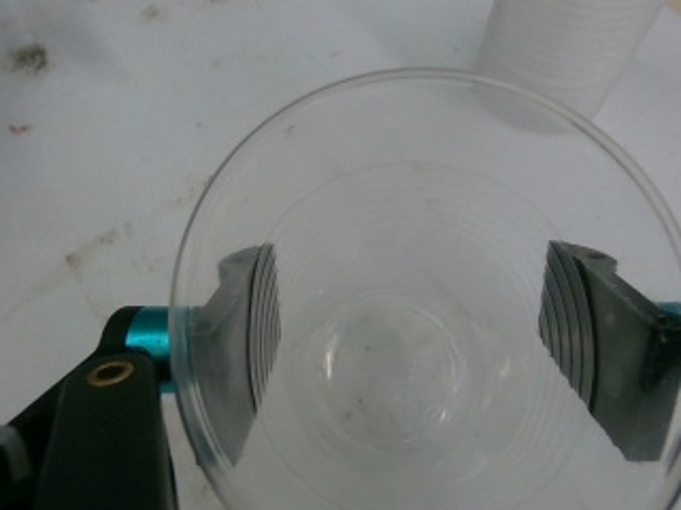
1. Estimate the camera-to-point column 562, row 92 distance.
roughly 0.208 metres
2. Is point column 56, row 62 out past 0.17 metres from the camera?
yes
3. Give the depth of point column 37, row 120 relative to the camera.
roughly 0.248 metres
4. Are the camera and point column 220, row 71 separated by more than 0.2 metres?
yes
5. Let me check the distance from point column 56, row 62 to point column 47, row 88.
roughly 0.021 metres
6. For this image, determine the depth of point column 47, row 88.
roughly 0.260 metres
